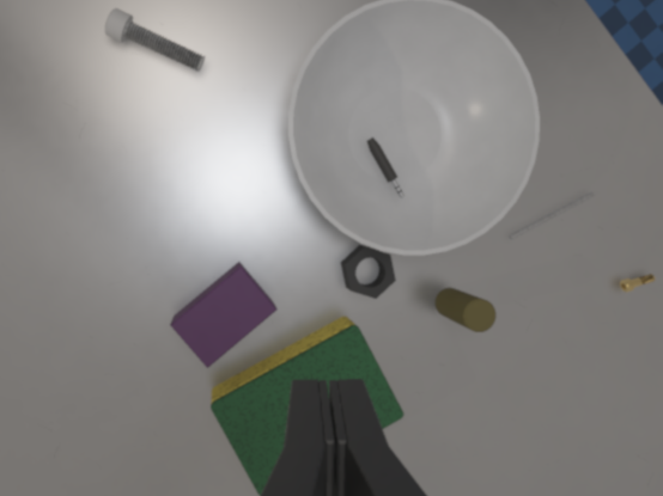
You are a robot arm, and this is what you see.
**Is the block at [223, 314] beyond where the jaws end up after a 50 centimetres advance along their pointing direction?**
no

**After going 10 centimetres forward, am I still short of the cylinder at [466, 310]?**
yes

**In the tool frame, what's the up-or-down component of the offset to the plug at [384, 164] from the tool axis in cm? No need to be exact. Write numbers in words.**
one centimetre up

